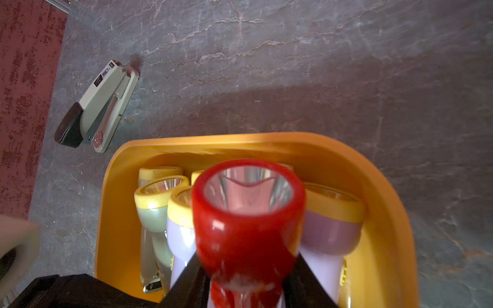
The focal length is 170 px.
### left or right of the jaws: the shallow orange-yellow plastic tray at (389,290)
Right

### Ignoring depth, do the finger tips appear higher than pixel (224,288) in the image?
Yes

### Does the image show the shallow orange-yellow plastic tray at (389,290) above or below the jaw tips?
Below

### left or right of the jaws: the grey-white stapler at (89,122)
Left

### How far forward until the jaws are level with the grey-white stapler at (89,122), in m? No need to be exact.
0.20 m

